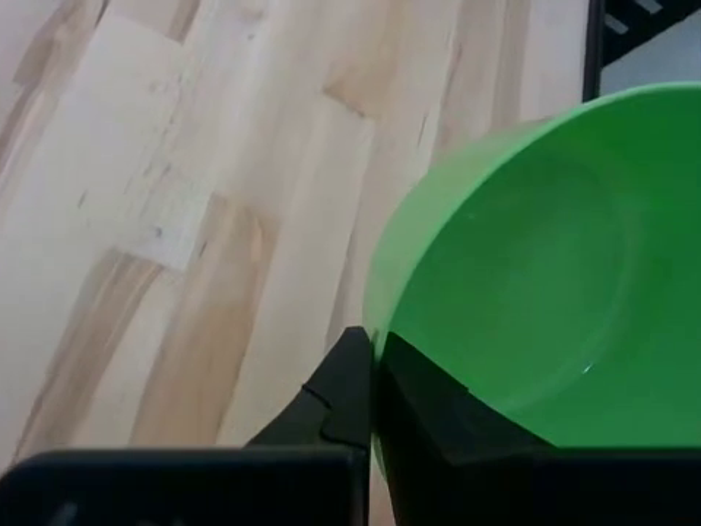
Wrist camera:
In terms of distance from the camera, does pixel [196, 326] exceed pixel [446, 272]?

Yes.

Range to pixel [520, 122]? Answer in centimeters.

The camera is separated from pixel [520, 122] by 39 centimeters.

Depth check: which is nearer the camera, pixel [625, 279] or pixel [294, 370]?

Looking at pixel [625, 279] and pixel [294, 370], the camera sits closer to pixel [625, 279].

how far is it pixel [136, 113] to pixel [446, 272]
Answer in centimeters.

Pixel [136, 113] and pixel [446, 272] sit about 20 centimeters from each other.

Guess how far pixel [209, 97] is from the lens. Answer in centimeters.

Pixel [209, 97] is at a depth of 27 centimeters.

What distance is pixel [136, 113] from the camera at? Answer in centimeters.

The range from the camera to pixel [136, 113] is 25 centimeters.

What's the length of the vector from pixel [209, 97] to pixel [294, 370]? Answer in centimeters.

The distance from pixel [209, 97] to pixel [294, 370] is 17 centimeters.

